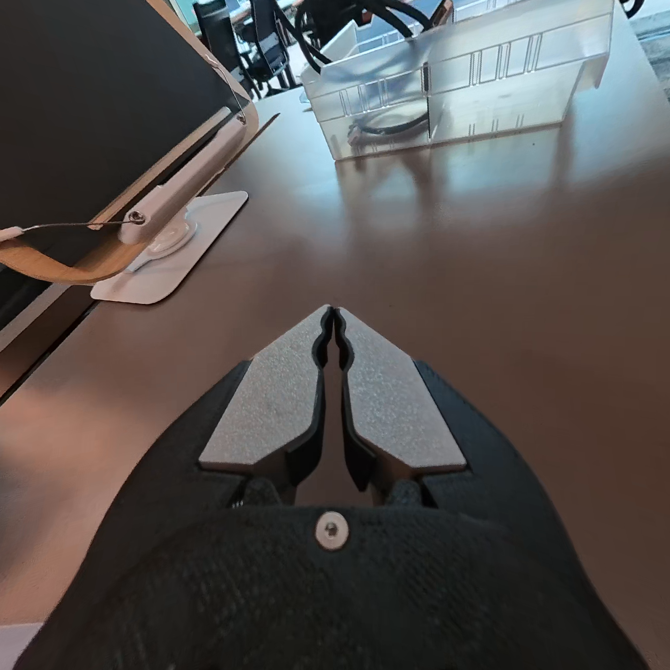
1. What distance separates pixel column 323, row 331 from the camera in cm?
Around 11.2 centimeters.
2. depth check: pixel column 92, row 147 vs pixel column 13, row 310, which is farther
Pixel column 13, row 310.
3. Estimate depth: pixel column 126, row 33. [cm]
Around 27.5 centimeters.
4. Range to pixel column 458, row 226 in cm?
Around 25.0 centimeters.
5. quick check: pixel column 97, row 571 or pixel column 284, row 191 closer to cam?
Pixel column 97, row 571.
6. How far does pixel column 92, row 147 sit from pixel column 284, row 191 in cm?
Around 21.3 centimeters.
